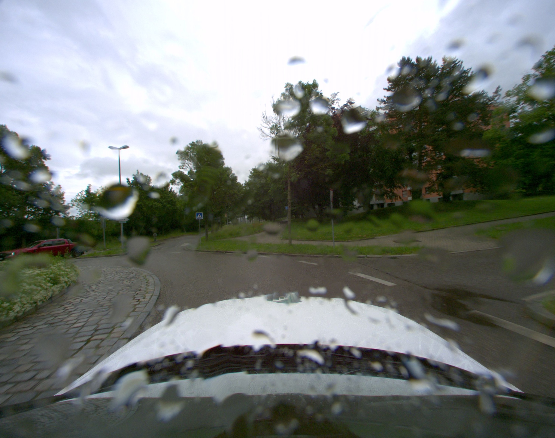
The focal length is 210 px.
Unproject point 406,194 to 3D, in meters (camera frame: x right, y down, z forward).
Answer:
(32.95, -6.00, 54.86)

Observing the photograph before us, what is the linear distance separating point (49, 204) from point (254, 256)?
92.7 feet

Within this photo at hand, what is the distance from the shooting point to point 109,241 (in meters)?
36.8

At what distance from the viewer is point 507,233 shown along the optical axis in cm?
1011

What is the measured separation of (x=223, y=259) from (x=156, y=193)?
37.5 meters

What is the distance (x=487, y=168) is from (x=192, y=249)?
3384cm

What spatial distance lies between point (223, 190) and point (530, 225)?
22479 mm

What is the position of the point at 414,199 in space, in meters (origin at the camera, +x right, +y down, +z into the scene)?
(16.80, -2.30, 26.23)

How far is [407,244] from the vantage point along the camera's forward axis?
9529 mm

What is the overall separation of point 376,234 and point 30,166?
2873cm

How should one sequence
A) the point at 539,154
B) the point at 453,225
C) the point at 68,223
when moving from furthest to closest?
the point at 68,223
the point at 453,225
the point at 539,154

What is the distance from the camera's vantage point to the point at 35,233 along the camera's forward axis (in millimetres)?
23767

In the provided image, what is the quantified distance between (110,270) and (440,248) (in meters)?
14.1

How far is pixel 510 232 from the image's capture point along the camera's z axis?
10322 millimetres

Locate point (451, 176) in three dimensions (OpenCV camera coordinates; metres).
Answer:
(20.36, -4.84, 24.91)

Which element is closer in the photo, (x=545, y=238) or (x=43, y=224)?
(x=545, y=238)

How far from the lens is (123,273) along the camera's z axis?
7.60m

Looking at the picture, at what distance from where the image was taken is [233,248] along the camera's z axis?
1390 cm

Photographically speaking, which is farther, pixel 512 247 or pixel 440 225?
pixel 440 225

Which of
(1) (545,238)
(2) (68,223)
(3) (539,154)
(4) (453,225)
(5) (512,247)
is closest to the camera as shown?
(5) (512,247)

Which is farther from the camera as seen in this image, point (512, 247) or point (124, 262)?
point (124, 262)

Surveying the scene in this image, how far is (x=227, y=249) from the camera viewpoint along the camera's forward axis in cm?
1397

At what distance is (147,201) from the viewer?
3764 centimetres
